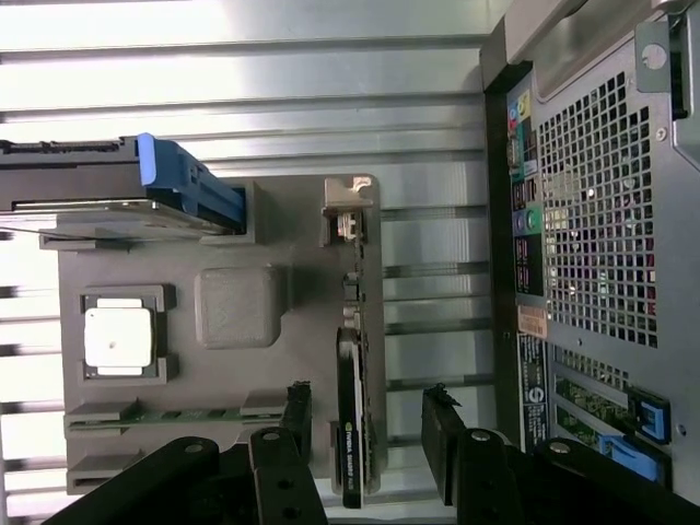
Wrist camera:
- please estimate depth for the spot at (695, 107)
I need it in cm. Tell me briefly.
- Approximately 14.9 cm.
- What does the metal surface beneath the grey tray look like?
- It is shiny and silvery, with parallel ridges and grooves running across it.
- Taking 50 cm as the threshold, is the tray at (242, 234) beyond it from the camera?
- Nope
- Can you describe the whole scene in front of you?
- A grey tray holding computer parts, including a silver square chip and a part with a bright blue end, sits on a ridged metal surface. To the right is a metal computer case with a mesh panel and colourful ports. Your black gripper fingers reach in from the bottom of the view.
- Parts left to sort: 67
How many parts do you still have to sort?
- 67 parts
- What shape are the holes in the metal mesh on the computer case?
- Square
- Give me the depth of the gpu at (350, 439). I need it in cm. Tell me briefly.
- 22.1 cm.
